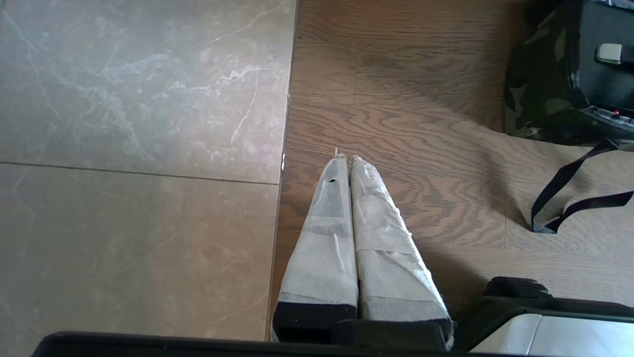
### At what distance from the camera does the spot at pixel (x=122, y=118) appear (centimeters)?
62.5 cm

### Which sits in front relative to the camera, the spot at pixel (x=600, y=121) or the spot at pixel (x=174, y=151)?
The spot at pixel (x=600, y=121)

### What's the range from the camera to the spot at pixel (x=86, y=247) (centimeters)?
60.5 cm

